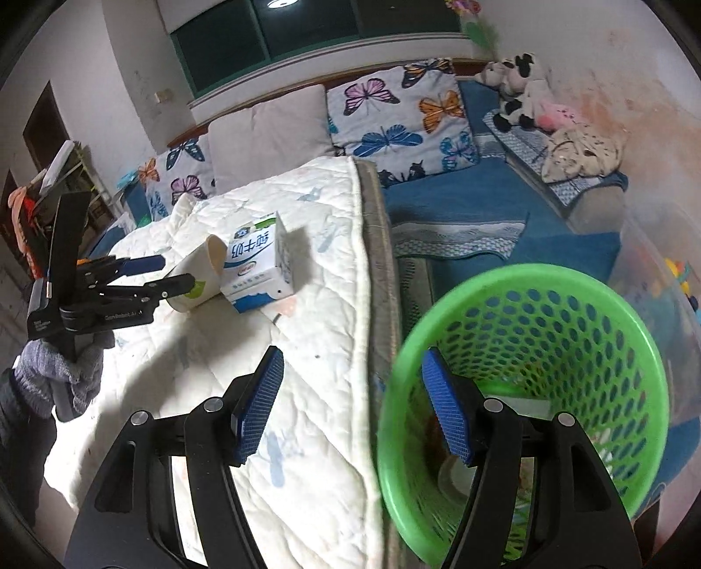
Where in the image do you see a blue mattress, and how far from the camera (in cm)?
[473,206], 78.5 cm

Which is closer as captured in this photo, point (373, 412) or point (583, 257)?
point (373, 412)

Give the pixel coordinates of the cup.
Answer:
(197,280)

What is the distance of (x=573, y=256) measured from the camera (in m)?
0.543

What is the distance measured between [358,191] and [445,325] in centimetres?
24.8

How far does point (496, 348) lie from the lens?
285 mm

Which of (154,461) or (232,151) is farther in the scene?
(232,151)

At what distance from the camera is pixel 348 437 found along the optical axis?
162mm

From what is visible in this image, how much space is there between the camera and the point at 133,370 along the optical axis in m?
0.246

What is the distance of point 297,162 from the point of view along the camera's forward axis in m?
0.994

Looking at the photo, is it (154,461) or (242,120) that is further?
(242,120)

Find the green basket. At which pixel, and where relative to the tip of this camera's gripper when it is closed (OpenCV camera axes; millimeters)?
[548, 307], offset (194, -12, 88)

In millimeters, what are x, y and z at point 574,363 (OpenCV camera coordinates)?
(259, 95, 225)

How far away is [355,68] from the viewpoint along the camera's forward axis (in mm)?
1326

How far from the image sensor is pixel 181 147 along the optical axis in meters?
0.985

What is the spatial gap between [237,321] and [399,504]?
223 millimetres

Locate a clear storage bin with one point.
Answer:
(666, 263)

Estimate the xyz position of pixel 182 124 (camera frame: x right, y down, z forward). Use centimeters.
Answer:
(-122.7, -113.6, 141.1)

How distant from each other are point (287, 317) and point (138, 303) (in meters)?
0.137

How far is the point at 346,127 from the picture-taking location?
92.9cm

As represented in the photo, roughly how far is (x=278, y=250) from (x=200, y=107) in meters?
2.074
